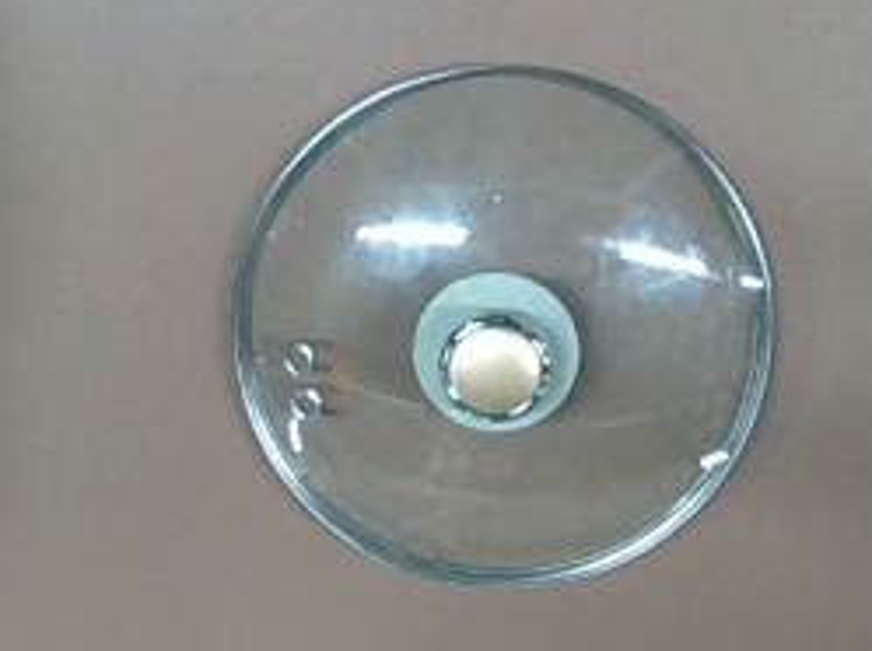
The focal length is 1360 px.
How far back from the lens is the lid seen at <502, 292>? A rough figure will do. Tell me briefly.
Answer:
Around 58 cm.
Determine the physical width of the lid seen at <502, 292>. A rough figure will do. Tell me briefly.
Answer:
It measures about 24 cm.
